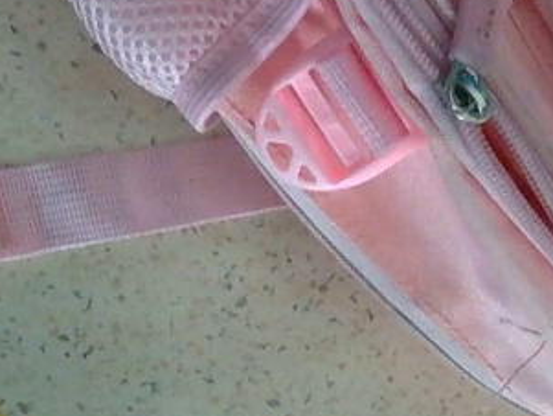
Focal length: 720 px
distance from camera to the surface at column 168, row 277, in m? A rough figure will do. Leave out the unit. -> 0.22
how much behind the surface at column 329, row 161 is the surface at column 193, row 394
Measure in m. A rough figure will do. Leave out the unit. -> 0.06
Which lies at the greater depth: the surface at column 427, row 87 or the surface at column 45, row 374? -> surface at column 45, row 374
